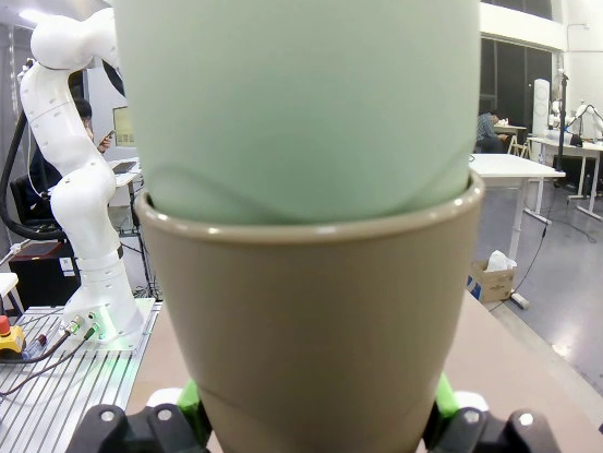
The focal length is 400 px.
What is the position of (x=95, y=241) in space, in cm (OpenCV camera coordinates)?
(-43.7, 3.0, 75.0)

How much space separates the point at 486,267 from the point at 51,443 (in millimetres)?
2459

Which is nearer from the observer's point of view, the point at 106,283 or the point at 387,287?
the point at 387,287

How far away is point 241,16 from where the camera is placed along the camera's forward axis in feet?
0.185

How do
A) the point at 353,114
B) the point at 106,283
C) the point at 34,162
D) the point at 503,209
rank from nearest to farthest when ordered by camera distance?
the point at 353,114, the point at 106,283, the point at 34,162, the point at 503,209

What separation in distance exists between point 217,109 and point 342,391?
2.36 inches

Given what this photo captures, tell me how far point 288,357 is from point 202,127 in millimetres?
46

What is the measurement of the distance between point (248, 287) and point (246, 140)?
0.026 m

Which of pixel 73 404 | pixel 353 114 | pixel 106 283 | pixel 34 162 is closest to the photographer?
pixel 353 114

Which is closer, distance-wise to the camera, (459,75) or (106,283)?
(459,75)

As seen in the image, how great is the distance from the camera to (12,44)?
343.1 centimetres

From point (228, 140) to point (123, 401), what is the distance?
0.753 metres

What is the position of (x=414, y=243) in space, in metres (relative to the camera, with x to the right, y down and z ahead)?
(0.020, 0.003, 0.067)

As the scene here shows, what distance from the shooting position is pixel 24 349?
0.746 meters

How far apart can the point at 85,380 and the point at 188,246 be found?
32.31 inches

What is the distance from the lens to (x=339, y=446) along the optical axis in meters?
0.083

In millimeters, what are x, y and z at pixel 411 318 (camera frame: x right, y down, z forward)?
(22, 18, 73)

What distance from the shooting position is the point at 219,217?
70 millimetres

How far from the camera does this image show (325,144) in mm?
63

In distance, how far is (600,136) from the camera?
13.775 feet

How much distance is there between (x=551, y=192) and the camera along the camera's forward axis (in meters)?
4.804

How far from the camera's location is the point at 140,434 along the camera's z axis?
0.282ft

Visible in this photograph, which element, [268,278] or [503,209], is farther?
[503,209]
